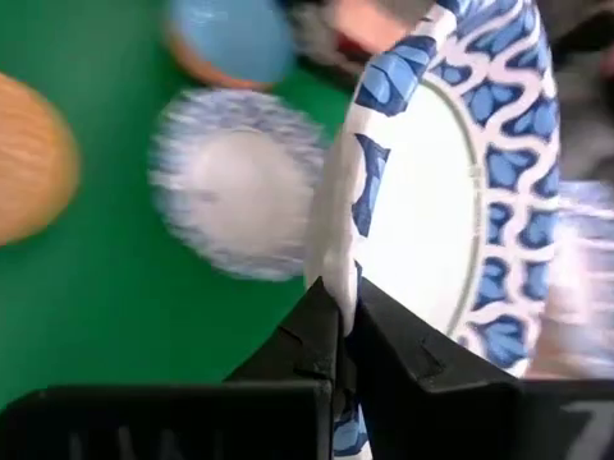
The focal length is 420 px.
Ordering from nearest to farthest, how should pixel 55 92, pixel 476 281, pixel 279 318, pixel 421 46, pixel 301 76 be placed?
pixel 421 46
pixel 476 281
pixel 55 92
pixel 279 318
pixel 301 76

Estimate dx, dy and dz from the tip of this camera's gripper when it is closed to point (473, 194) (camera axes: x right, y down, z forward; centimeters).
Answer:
(7.4, -3.7, 10.3)

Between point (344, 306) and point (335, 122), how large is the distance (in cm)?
43.6

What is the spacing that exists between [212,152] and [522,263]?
0.917 feet

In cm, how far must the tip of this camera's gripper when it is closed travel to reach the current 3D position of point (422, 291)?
9.2

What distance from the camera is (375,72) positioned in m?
0.106

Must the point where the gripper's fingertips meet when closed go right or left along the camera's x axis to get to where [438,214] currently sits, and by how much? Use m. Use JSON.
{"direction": "right", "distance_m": 0.050}

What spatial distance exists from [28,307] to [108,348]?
0.060 m

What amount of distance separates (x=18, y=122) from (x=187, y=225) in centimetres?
13.6

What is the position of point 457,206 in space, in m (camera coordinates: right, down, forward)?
(0.074, -0.012, 0.204)

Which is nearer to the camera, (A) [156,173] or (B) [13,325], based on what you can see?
(B) [13,325]

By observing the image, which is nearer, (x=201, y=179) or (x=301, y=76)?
(x=201, y=179)

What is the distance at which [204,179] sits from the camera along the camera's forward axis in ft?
1.245

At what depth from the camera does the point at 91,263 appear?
1.035 feet

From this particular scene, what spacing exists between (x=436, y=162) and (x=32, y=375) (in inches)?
11.39

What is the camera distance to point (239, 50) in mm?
395

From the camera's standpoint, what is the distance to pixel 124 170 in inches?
13.66

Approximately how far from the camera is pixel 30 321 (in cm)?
28.5

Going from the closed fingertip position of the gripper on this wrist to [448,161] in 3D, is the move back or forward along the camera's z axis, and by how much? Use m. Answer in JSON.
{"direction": "forward", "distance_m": 0.086}

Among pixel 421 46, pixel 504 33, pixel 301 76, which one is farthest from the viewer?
pixel 301 76

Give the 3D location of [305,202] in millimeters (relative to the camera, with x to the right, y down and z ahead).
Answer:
(-2, -28, 429)

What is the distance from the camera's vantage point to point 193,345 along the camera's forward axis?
0.344 meters

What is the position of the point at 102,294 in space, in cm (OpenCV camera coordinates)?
(-15.4, 4.9, 31.5)

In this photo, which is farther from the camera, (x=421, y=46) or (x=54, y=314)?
(x=54, y=314)

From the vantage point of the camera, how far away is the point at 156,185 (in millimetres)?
359

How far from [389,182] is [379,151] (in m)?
0.068

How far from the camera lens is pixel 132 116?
1.187 feet
